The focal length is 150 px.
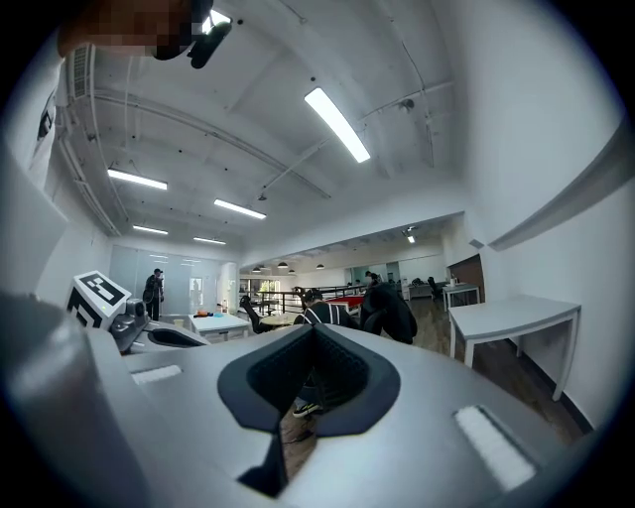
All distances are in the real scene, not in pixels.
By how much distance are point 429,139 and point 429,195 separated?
3.236ft

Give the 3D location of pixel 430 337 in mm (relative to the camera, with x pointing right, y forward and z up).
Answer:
(2080, 2142, -1589)

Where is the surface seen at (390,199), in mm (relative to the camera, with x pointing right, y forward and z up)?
(1452, 2705, 1023)

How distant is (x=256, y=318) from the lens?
2.668 m

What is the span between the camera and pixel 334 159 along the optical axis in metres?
2.566

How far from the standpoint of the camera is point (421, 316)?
141.39 inches

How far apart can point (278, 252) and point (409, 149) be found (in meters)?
4.211

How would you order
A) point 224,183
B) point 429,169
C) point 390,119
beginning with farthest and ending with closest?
point 224,183
point 429,169
point 390,119

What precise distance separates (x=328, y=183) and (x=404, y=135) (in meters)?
1.858

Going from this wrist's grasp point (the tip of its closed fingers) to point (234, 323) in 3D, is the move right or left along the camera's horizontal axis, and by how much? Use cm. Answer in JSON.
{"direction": "left", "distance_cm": 93.2}

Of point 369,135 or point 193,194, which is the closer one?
point 369,135

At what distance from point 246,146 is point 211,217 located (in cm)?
387.2

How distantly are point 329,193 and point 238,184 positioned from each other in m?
2.282

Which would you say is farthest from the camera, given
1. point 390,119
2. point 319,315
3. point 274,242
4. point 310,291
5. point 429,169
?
point 274,242

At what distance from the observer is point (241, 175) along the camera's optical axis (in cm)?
293.7

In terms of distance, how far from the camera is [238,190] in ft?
11.326

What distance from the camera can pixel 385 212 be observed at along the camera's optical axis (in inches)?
108.30

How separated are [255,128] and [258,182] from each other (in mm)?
1577

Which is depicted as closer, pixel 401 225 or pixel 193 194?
pixel 401 225

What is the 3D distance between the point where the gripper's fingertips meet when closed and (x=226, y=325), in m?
1.765

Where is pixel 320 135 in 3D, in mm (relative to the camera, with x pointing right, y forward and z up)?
(63, 2017, 1834)

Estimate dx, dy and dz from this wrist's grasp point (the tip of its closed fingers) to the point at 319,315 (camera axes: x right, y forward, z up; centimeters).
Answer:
(2.8, 91.8, -40.2)

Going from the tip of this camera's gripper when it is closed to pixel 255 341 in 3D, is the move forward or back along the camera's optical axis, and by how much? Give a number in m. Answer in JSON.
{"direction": "back", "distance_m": 0.032}

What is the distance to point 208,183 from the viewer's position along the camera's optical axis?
3.009m

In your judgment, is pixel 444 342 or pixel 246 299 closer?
pixel 444 342

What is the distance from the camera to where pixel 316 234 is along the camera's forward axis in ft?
12.467

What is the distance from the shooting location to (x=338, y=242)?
3.402m
